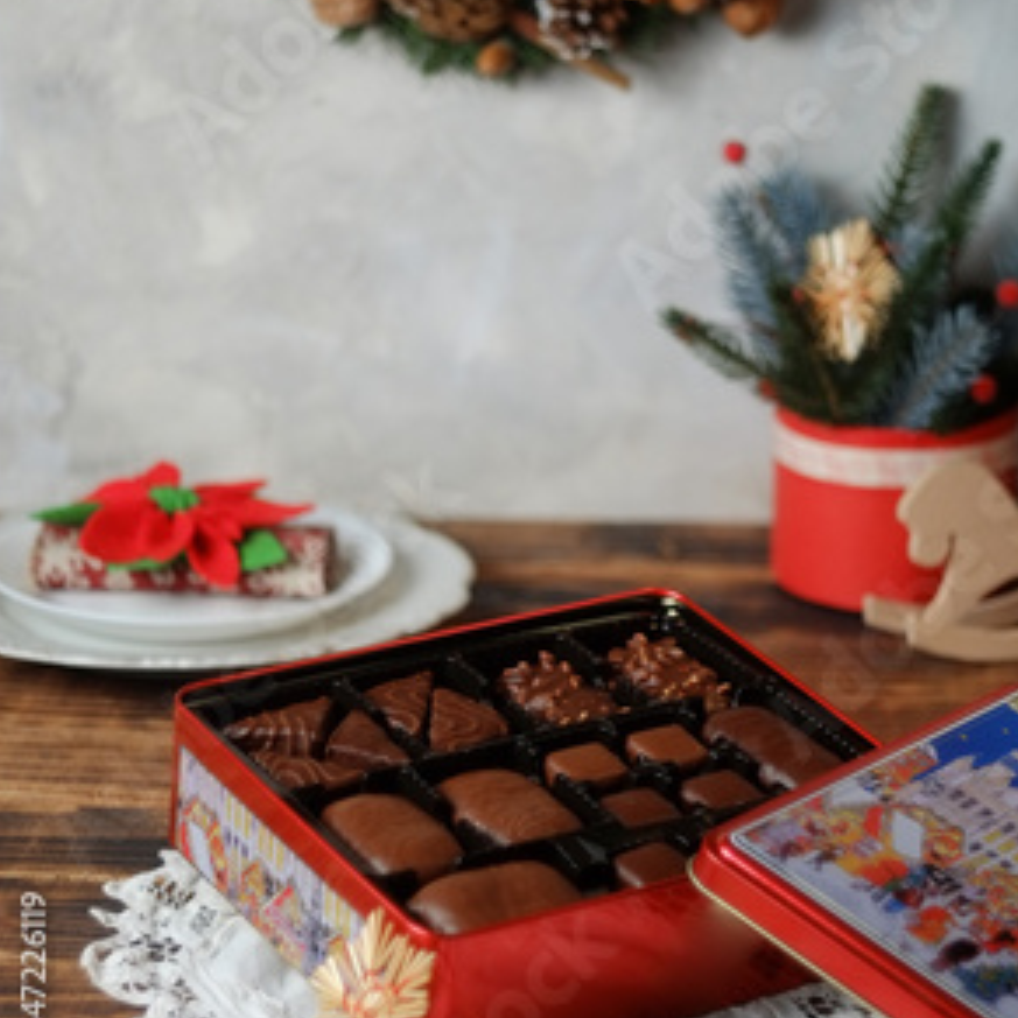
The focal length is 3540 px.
Q: what is distance of the decorative tin box seen at (509, 816) to the camera
A: Roughly 4.2 ft
Q: Quick sanity check: point (522, 557) more than 9.7 ft out from the camera? (yes/no)
A: No
Q: How far off is the wooden rocking horse from whoever took this picture?
A: Roughly 5.1 ft
Q: Given 11 ft, is point (592, 85) nearer the camera than that? (yes/no)
A: Yes
Q: does point (246, 61) exceed 2.8 ft in distance from the camera
(yes/no)
A: Yes
